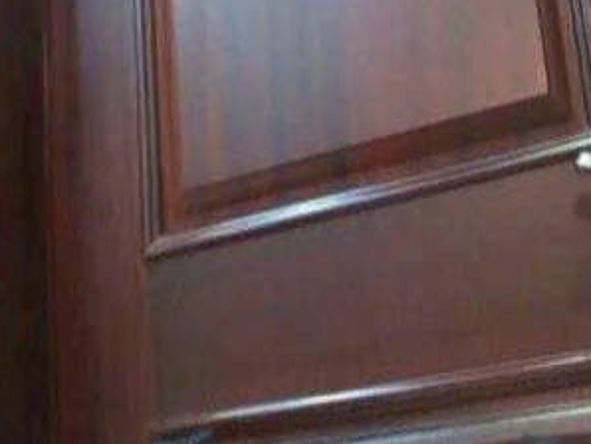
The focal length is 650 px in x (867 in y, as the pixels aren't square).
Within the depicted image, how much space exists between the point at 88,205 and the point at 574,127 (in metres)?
0.508

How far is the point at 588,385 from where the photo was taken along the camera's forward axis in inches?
20.43

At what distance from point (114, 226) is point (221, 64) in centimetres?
17.7

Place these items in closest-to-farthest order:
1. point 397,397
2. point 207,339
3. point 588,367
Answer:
point 588,367 < point 397,397 < point 207,339

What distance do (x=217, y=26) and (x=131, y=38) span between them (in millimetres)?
106

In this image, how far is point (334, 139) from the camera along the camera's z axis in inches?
24.99

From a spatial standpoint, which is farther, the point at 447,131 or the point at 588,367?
the point at 447,131

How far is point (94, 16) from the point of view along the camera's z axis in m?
0.758

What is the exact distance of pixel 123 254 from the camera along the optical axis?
27.89 inches

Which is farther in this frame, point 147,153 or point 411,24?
point 147,153

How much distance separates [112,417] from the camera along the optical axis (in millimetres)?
693

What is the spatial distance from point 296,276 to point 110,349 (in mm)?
219

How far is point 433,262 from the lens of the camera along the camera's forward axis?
584 millimetres

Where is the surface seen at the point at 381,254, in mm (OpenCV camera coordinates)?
(83, 23, 603)

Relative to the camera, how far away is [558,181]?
1.794ft

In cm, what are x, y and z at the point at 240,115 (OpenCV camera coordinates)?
(-5.4, -8.2, 67.7)

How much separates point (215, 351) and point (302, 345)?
9.5 cm

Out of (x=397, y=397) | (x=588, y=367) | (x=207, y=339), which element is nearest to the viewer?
(x=588, y=367)

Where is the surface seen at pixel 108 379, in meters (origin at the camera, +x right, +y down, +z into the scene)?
(-0.197, 0.126, 0.698)

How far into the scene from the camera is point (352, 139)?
62.7 centimetres

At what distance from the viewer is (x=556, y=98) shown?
55.4 cm

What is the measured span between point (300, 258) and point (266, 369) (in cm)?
8.9

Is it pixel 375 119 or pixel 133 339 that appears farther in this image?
pixel 133 339
